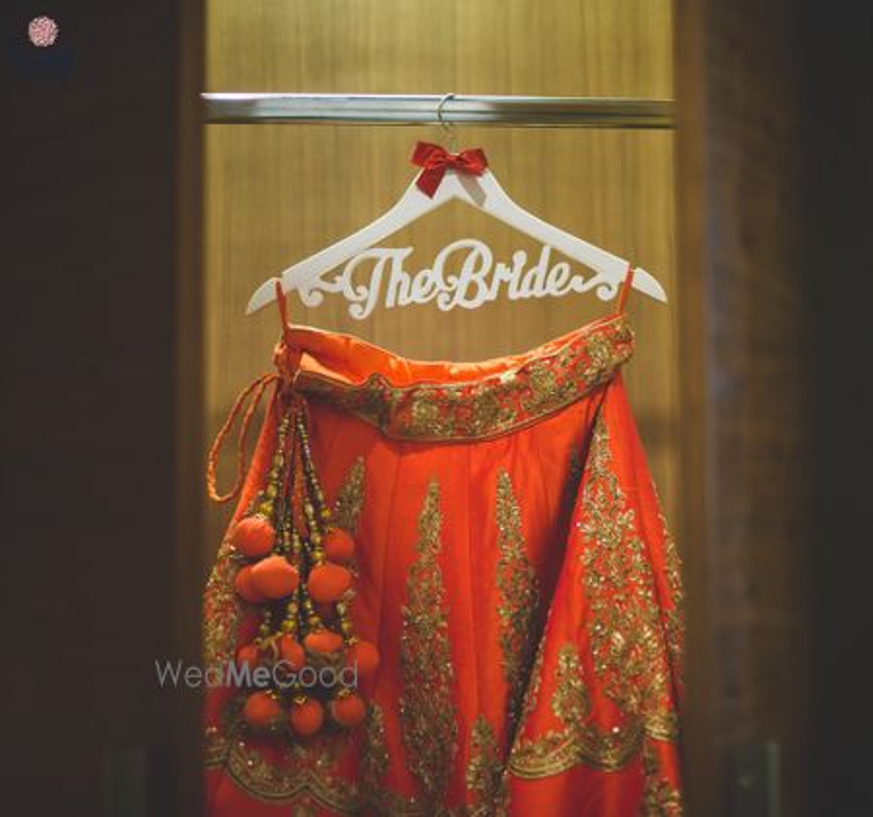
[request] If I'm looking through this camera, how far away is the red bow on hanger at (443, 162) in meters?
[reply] 1.74m
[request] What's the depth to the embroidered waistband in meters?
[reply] 1.68m
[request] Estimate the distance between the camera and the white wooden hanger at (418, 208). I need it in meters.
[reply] 1.73m
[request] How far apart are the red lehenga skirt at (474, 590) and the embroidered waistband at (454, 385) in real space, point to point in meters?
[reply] 0.21m
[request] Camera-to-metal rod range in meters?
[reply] 1.76m
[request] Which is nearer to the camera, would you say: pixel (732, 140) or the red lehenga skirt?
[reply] pixel (732, 140)
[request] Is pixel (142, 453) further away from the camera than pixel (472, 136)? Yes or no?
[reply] no
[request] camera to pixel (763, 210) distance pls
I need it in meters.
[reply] 1.20m
